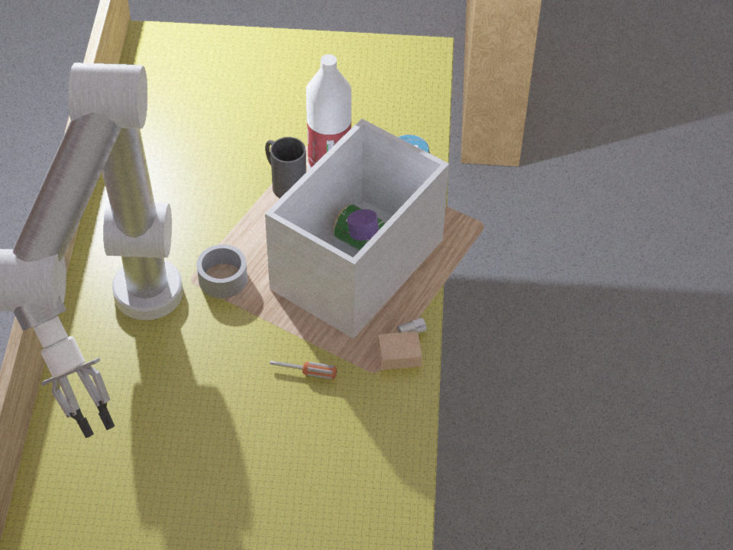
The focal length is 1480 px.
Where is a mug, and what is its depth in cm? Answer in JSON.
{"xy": [285, 163], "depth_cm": 289.6}
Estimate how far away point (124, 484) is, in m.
2.563
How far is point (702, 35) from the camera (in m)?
4.607
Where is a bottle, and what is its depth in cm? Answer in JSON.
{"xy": [327, 109], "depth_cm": 283.1}
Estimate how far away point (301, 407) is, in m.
2.668
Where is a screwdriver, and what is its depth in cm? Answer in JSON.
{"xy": [311, 369], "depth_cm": 269.2}
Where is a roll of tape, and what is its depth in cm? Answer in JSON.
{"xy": [222, 257], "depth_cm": 286.1}
